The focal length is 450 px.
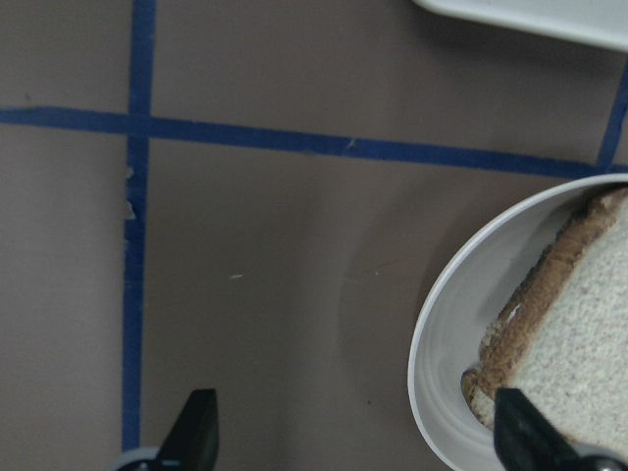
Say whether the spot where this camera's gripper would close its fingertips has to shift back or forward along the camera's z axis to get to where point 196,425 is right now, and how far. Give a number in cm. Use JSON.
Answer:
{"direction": "back", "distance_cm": 3.7}

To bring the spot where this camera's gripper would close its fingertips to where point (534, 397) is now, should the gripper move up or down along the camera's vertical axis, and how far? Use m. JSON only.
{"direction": "down", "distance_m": 0.019}

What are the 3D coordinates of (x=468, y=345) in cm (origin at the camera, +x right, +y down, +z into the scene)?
(8.8, 6.3, 26.4)

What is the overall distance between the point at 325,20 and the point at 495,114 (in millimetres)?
96

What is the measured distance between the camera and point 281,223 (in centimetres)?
23.1

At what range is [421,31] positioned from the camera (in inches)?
8.35

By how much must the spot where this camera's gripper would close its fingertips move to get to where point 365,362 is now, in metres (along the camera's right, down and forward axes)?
(0.016, 0.015, 0.103)

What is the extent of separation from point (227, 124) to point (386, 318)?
13.5 cm

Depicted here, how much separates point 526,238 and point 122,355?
228 mm

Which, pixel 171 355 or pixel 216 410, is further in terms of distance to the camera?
pixel 171 355

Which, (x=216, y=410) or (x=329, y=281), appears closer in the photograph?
(x=216, y=410)

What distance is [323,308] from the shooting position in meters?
0.249

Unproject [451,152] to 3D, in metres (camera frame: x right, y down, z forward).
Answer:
(0.069, -0.043, 0.231)

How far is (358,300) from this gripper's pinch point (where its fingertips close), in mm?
93

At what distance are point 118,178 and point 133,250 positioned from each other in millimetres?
37

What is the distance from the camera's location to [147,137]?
0.211 metres

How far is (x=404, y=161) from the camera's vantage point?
0.752 feet

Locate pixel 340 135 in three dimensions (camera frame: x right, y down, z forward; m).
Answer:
(0.012, -0.049, 0.222)

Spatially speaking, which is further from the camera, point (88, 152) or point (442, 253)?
point (442, 253)

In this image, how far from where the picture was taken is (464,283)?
0.809 feet

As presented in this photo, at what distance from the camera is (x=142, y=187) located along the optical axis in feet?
0.713

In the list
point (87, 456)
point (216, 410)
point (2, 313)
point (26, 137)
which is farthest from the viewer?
point (87, 456)

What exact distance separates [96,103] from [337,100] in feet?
0.358

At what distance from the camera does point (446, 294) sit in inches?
9.52

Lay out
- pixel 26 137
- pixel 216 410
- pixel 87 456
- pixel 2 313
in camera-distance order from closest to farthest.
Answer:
pixel 216 410
pixel 26 137
pixel 2 313
pixel 87 456

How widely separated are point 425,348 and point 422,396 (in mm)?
27

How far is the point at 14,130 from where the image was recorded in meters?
0.203
